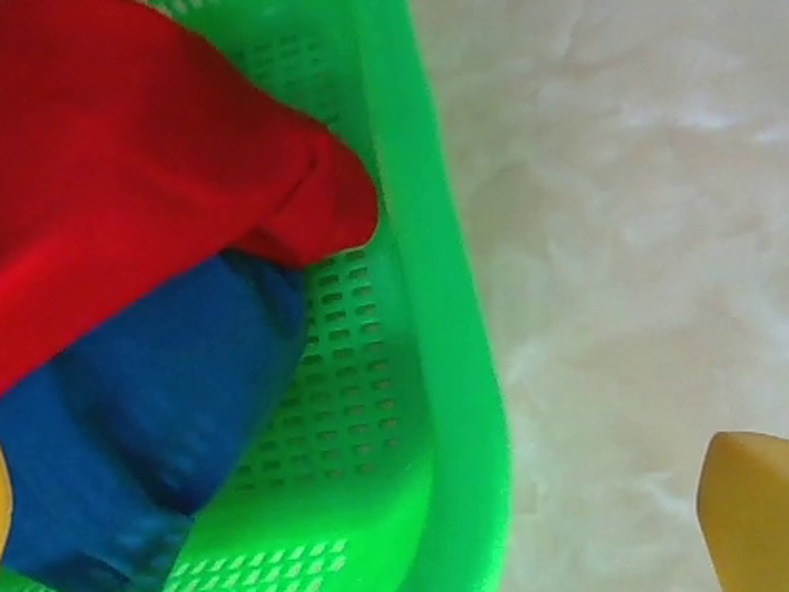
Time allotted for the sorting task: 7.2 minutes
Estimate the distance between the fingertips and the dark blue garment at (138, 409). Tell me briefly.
Around 14.9 centimeters to the dark blue garment at (138, 409).
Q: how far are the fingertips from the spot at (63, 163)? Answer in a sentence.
That's about 16.8 centimeters.
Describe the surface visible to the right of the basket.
It is a pale, beige-white surface with a mottled, marble-like look.
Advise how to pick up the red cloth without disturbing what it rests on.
Pinch a loose fold of the red cloth and lift it straight up slowly.
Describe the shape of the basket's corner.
The basket's corner is rounded.
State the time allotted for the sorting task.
7.2 minutes
